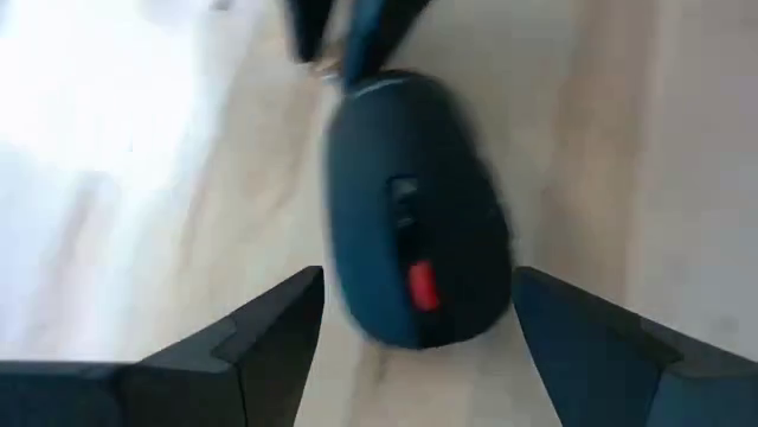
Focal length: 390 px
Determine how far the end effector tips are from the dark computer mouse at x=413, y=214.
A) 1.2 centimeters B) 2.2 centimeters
B)
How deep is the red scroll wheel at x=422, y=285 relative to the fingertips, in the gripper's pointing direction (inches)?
0.4 inches
